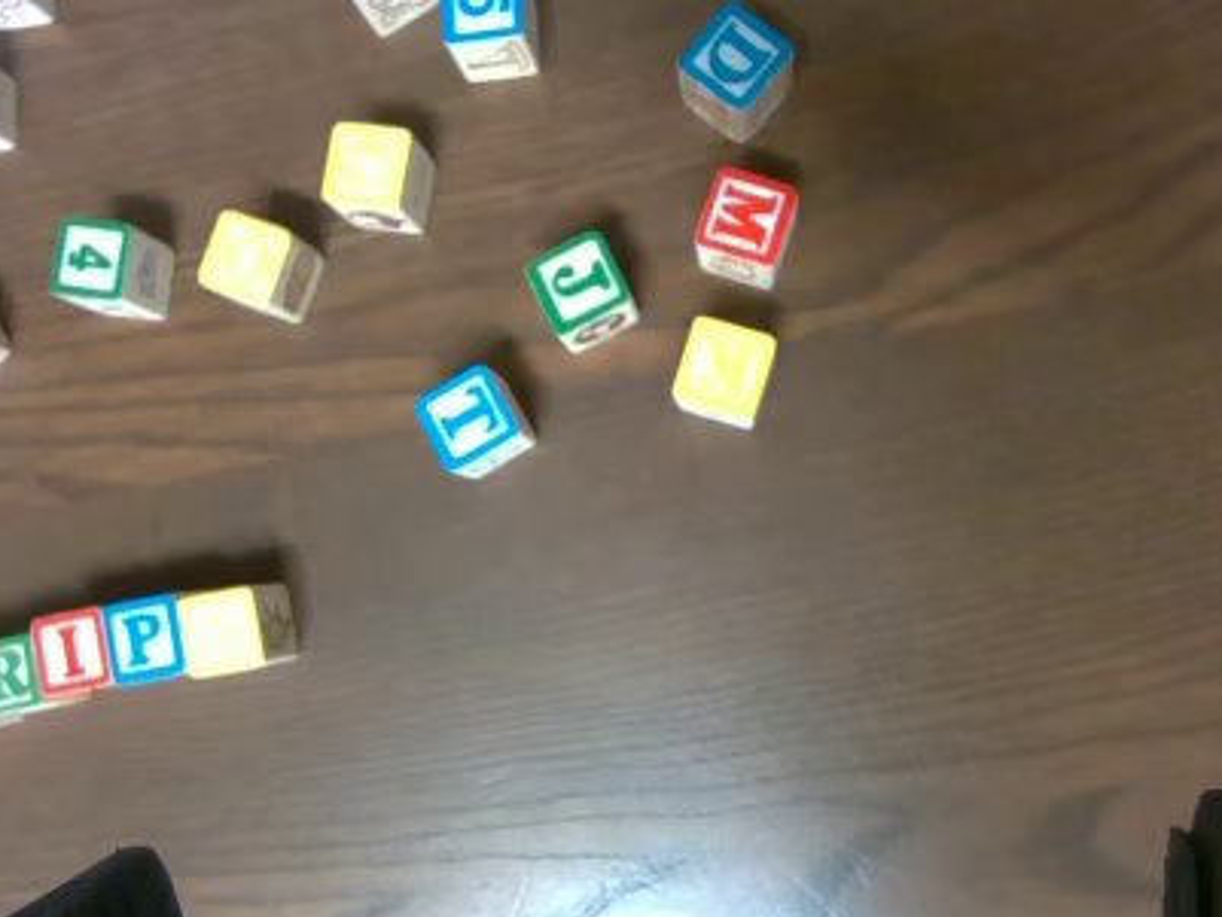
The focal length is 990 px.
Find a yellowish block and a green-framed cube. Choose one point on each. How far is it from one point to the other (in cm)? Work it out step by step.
Yellowish block: pixel (236, 623), depth: about 36.3 cm
Green-framed cube: pixel (580, 287), depth: about 35.4 cm
Offset across the image: about 17.6 cm
Depth offset = 36.3 - 35.4 = 0.9 cm
Straight-line distance = sqrt(offset across the image^2 + depth offset^2) = sqrt(17.6^2 + 0.9^2) = 17.6 cm
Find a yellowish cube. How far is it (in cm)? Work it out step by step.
Pixel: (729, 351)
Edges: (710, 419), (737, 328)
Apparent size = sqrt((737 - 710)^2 + (419 - 328)^2) = 95 px
Actual size: about 3.3 cm
Distance from the camera = focal length * actual size / apparent size = 990 * 3.3 / 95 = 34.4 cm
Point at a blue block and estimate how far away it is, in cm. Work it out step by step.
Pixel: (141, 623)
Edges: (138, 602), (151, 680)
Apparent size = sqrt((151 - 138)^2 + (680 - 602)^2) = 79 px
Actual size: about 3.0 cm
Distance from the camera = focal length * actual size / apparent size = 990 * 3.0 / 79 = 37.6 cm
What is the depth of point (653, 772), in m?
0.377
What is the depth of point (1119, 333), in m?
0.362
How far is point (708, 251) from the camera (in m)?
0.353
